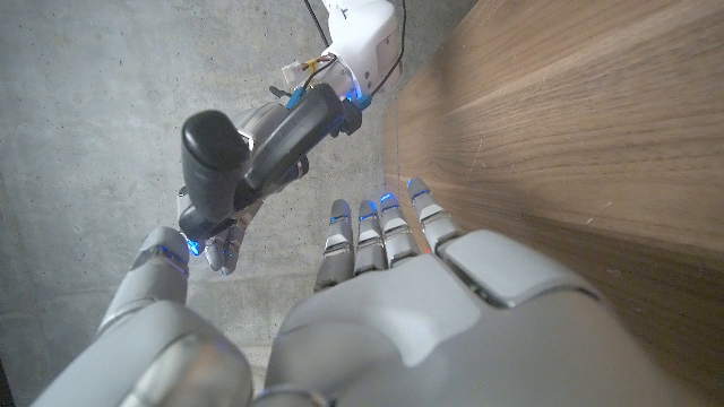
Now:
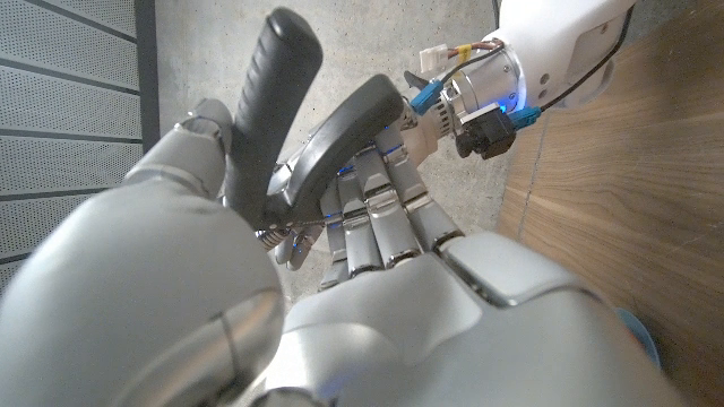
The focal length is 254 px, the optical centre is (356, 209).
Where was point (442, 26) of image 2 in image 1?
[304, 49]
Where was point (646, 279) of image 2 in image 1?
[457, 211]
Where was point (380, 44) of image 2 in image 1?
[250, 67]
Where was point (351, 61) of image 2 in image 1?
[223, 84]
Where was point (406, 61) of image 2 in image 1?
[279, 80]
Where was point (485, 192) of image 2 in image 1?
[371, 183]
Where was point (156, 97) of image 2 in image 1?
out of view
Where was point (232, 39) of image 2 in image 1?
[58, 68]
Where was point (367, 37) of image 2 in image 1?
[235, 61]
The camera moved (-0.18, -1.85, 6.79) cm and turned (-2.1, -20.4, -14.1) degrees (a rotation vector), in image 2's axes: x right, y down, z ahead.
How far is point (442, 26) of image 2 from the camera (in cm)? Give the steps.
Same point in image 1: (304, 49)
Lens distortion: small, but non-square pixels can throw off triangulation
Depth ≈ 79.5 cm
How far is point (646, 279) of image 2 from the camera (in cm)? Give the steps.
Same point in image 1: (457, 211)
Lens distortion: small
Without the rotation = (457, 211) rotated by (2.1, 20.4, 14.1) degrees = (580, 245)
Parallax in x = 580 - 646 = -66 px
Pixels from centre = 580 - 356 = 224 px
Depth = (focal length × move right - pixels from centre × move ahead) / parallax = (254 × (-0.18) - 224 × 6.79) / (-66) = (-45.72 - 1520.96) / (-66) = -1566.68 / (-66) = 23.7 cm
